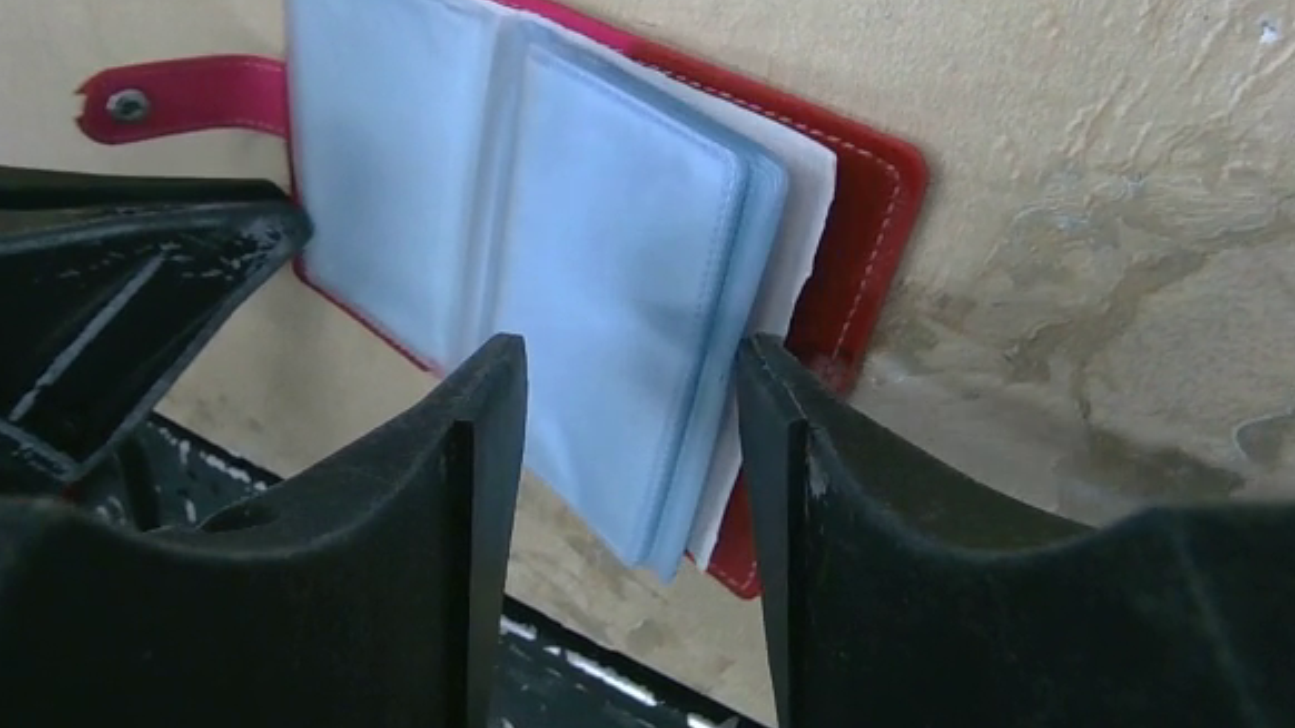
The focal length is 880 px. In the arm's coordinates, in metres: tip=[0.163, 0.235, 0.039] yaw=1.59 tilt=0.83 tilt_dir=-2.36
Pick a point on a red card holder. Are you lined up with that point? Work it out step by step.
Red card holder: at (136, 103)
Spot straight below the gripper: (665, 334)
Gap right in the picture ≈ -0.133 m
Gap up in the picture ≈ 0.034 m
Picture right, in the arm's axes = (cos(yaw), sin(yaw)) = (cos(1.59), sin(1.59)) = (-0.019, 1.000)
Picture up, in the arm's axes = (-sin(yaw), cos(yaw)) = (-1.000, -0.019)
Move = gap right × picture right + gap up × picture up = -0.133 × (-0.019, 1.000) + 0.034 × (-1.000, -0.019) = (-0.031, -0.134) m
Target = tip + move = (0.163, 0.235) + (-0.031, -0.134) = (0.132, 0.101) m
Length of the move = √((-0.031)² + (-0.134)²) = 0.138 m
Lined up (within 0.02 m)? 0.138 ≥ 0.02, so no
